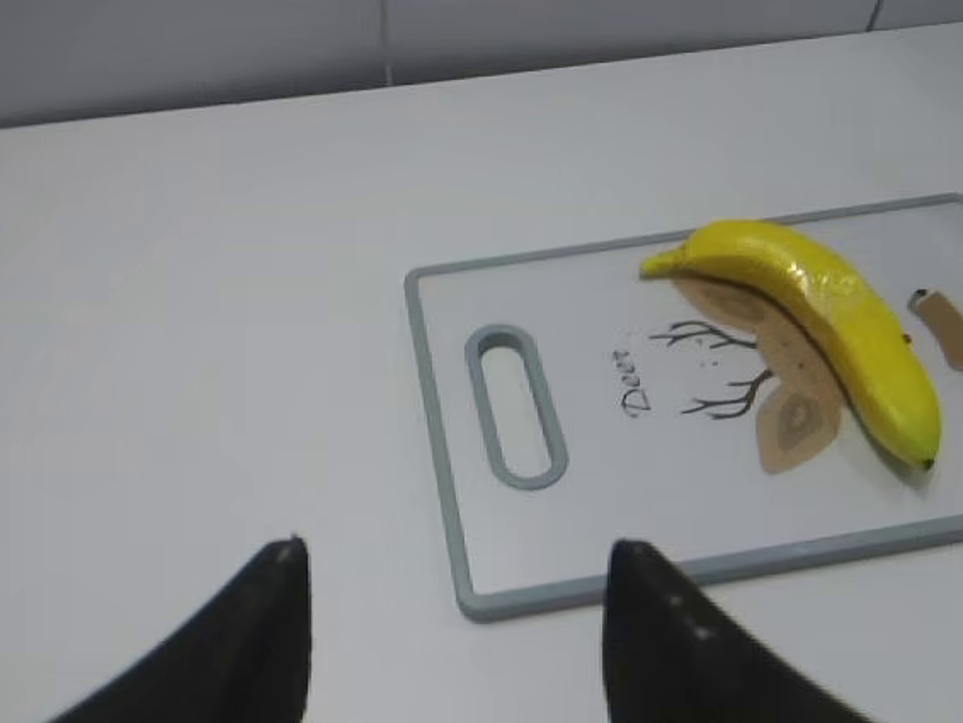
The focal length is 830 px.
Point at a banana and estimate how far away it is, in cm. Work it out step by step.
Position in the image: (768, 257)
Edges: (695, 233), (937, 406)
Span in pixels = √((937 - 695)² + (406 - 233)²) = 297 px
Physical span ≈ 15.8 cm
Depth = focal length · physical span / span in pixels = 830 · 15.8 / 297 = 44.2 cm
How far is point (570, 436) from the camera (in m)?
0.429
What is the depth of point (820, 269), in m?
0.450
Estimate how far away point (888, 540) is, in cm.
38.2
